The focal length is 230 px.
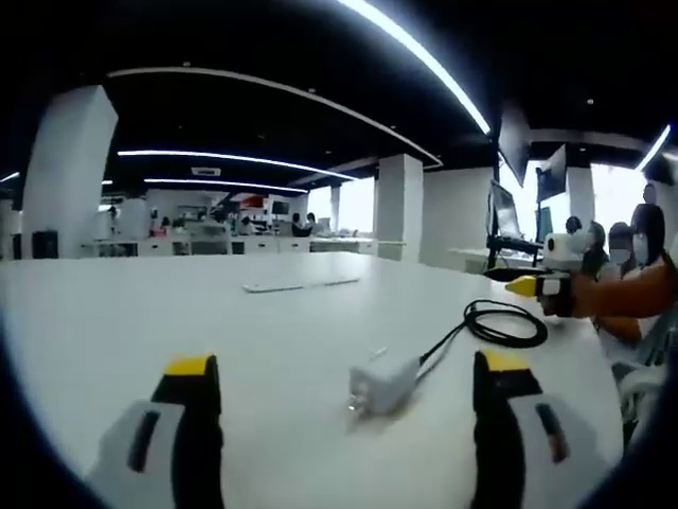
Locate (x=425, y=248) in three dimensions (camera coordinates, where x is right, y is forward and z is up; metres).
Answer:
(2.003, 5.184, 0.108)

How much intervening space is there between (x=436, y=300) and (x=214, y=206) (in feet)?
20.196

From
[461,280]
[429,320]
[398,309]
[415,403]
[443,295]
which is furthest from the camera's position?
[461,280]

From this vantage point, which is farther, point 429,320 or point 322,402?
point 429,320

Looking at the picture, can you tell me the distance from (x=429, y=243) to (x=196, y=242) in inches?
188.75

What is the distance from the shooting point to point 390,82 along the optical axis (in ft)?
7.070

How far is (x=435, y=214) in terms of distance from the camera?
4.953 m

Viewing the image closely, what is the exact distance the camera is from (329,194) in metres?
5.773

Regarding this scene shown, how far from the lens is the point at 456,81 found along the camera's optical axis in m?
1.605

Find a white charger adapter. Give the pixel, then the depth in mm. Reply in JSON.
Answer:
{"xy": [384, 384], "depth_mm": 124}

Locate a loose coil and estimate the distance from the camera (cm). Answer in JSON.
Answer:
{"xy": [509, 323], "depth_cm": 27.8}

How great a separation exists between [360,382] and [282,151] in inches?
195.76

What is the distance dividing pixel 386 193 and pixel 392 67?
2912mm

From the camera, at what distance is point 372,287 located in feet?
1.686

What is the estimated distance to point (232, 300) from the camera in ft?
1.177

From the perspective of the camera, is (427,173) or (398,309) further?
(427,173)

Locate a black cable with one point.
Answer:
(447,336)

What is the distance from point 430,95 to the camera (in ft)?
7.604

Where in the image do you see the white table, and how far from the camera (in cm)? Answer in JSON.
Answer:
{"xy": [212, 318], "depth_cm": 27.2}

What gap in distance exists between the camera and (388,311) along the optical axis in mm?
363

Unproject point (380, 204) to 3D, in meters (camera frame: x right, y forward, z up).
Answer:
(0.827, 4.766, 1.072)
